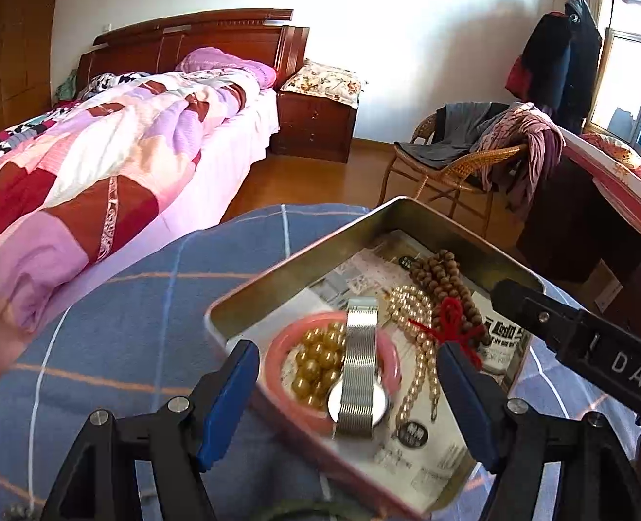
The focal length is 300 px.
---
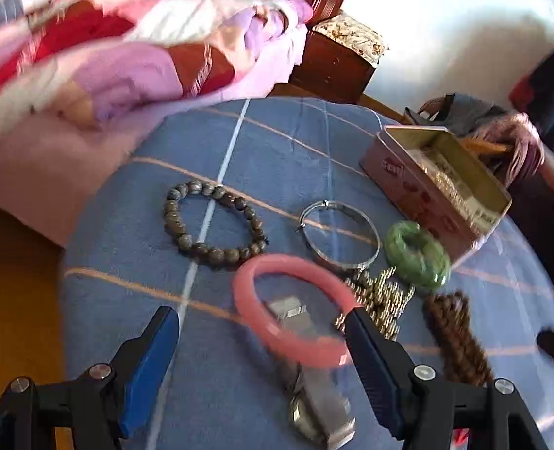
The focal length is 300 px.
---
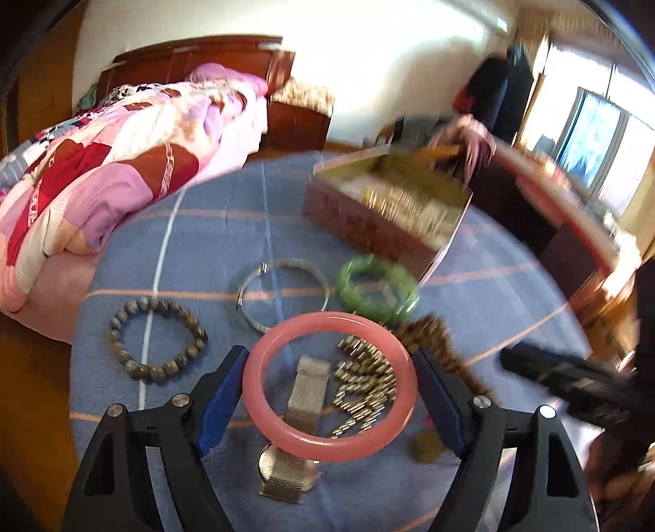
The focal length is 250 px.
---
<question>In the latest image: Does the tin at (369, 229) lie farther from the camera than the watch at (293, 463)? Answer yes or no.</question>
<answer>Yes</answer>
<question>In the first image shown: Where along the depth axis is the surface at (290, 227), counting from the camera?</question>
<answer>About 26.9 centimeters</answer>
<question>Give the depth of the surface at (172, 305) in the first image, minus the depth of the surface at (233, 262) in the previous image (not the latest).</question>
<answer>3.3 centimeters</answer>
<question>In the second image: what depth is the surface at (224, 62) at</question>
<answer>About 56.4 centimeters</answer>
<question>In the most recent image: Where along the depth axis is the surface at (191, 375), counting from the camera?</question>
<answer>About 11.7 centimeters</answer>
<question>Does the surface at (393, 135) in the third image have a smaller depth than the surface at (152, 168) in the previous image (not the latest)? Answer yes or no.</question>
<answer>No</answer>
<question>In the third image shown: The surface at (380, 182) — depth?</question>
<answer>About 34.3 centimeters</answer>
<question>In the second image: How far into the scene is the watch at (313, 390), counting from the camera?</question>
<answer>About 11.7 centimeters</answer>
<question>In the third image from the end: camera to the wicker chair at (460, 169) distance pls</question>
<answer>About 90.4 centimeters</answer>
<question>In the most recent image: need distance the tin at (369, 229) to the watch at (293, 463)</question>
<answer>About 18.7 centimeters</answer>
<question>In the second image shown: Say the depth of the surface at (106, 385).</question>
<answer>About 6.1 centimeters</answer>
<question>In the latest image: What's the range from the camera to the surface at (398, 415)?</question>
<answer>About 8.8 centimeters</answer>
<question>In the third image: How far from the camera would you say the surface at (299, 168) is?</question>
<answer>About 31.0 centimeters</answer>
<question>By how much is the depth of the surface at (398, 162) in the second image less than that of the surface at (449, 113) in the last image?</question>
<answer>171.5 centimeters</answer>
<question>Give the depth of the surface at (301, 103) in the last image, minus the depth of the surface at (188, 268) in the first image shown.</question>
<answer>136.6 centimeters</answer>
